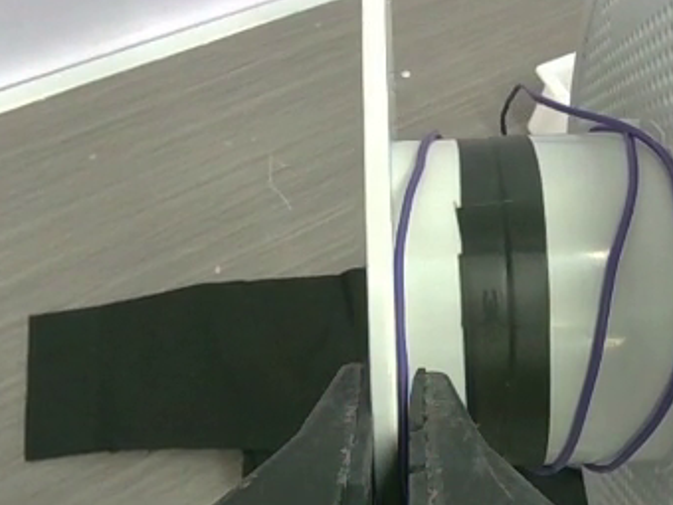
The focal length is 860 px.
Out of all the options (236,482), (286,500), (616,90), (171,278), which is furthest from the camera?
(171,278)

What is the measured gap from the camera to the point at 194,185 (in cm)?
71.4

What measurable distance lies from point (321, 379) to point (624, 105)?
446mm

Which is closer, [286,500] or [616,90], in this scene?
[286,500]

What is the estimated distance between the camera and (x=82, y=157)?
71.7 centimetres

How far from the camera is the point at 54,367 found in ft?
2.043

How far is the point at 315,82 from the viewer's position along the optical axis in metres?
0.780

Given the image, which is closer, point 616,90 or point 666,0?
point 666,0

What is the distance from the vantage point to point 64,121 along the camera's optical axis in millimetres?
734

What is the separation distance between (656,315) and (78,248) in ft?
1.870

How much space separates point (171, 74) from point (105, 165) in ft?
0.359

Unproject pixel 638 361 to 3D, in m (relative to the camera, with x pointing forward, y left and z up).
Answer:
(0.172, -0.063, -0.023)

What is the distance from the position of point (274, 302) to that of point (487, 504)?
584mm

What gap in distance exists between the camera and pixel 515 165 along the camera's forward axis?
0.188m

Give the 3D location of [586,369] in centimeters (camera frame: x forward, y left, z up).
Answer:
(17.5, -5.3, -2.4)

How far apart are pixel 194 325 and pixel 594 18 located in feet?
1.554

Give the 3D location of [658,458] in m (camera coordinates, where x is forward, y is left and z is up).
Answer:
(0.183, -0.071, -0.046)

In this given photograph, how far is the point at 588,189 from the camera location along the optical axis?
7.16 inches

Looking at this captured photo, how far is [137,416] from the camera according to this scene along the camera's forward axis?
1.984 feet

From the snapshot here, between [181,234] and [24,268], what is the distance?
118mm

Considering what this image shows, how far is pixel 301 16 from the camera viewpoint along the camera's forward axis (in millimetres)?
819

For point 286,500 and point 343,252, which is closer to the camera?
point 286,500

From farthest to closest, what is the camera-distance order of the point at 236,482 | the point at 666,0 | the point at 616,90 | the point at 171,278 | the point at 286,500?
the point at 171,278
the point at 236,482
the point at 616,90
the point at 666,0
the point at 286,500
